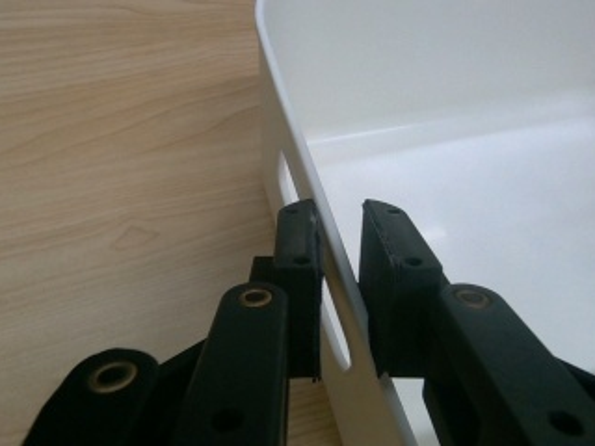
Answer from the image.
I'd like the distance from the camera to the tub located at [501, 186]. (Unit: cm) 22.2
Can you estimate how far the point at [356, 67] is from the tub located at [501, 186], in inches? 4.1
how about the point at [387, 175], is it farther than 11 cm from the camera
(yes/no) Yes.
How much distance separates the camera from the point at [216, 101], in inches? 9.2
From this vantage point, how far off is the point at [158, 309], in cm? 17.5
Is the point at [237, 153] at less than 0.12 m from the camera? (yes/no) No.
